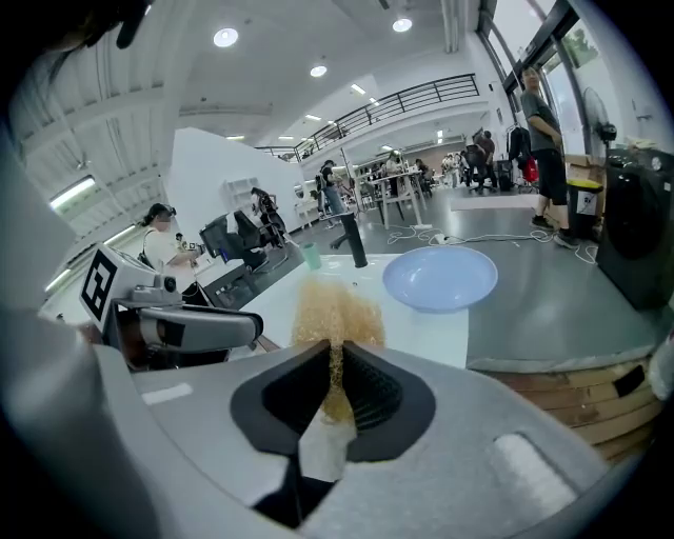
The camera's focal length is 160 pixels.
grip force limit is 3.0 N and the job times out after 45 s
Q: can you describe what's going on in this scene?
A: a gripper is holding something tan and porous-looking over a white table. behind it is a large, bright workshop or office with people standing and sitting around, desks, chairs and cables on the floor. a railing runs along an upper level at the back.
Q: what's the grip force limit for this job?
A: the grip force limit is 3.0 N.
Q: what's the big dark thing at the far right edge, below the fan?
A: it looks like a black front-loading washing machine.
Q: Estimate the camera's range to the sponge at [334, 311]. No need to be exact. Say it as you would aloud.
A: one hundred eleven millimetres
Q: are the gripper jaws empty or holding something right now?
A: holding something
